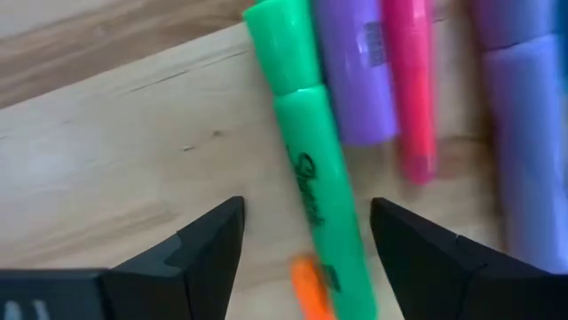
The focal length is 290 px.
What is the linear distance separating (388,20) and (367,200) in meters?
0.06

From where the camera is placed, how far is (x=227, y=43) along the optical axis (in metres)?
0.09

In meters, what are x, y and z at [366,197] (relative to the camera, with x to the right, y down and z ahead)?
(0.031, 0.013, 0.111)

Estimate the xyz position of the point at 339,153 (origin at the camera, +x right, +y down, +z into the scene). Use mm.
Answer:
(17, -3, 91)

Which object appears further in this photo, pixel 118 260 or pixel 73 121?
pixel 118 260

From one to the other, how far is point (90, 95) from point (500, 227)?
6.42 inches

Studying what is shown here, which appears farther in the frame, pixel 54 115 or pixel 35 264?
pixel 35 264

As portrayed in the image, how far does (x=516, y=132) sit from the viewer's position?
0.09 m

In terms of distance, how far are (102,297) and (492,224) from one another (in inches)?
5.35

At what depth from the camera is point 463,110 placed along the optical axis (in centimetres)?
10.0

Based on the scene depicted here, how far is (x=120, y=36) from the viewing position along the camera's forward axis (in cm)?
8.8

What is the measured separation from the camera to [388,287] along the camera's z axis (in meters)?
0.13

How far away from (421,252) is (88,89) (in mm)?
113

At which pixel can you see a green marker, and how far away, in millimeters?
(305,152), 88 millimeters

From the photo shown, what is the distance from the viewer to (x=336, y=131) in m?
0.09

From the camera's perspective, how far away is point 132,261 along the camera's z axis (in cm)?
6.0

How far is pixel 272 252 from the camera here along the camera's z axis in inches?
4.67

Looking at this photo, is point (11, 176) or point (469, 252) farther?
point (11, 176)
